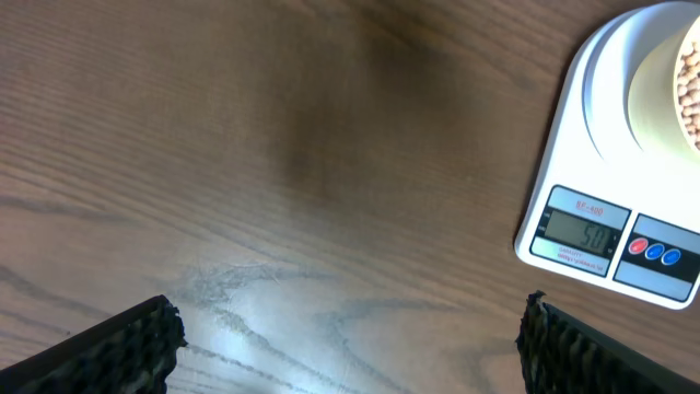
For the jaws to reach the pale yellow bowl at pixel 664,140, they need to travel 20 centimetres to the right, 0 centimetres up and 15 centimetres forward.
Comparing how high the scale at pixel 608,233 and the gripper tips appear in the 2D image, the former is higher.
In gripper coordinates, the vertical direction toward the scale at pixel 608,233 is down.
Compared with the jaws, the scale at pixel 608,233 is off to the right.
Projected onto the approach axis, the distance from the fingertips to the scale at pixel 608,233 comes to 16 centimetres.
